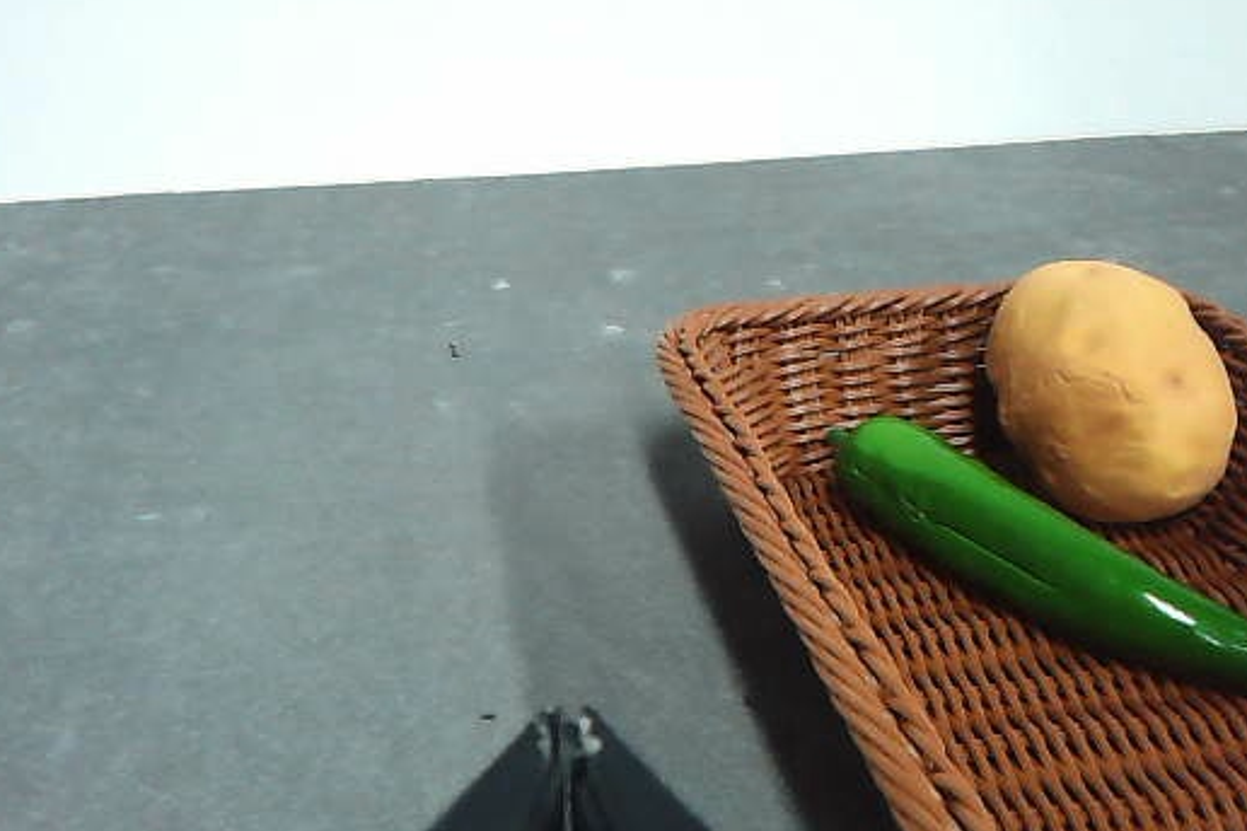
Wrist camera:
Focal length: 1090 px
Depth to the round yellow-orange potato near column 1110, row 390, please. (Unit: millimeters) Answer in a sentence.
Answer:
From the lens, the round yellow-orange potato near column 1110, row 390 is about 331mm away.
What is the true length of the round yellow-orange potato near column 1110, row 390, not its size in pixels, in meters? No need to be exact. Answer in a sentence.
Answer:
The longest visible dimension of the round yellow-orange potato near column 1110, row 390 is 0.09m.
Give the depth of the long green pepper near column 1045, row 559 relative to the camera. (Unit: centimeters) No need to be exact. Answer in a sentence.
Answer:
The distance from the camera to the long green pepper near column 1045, row 559 is 30cm.
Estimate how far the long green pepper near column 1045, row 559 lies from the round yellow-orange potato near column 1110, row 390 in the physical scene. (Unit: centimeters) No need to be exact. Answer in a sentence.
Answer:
The distance of the round yellow-orange potato near column 1110, row 390 from the long green pepper near column 1045, row 559 is about 7cm.
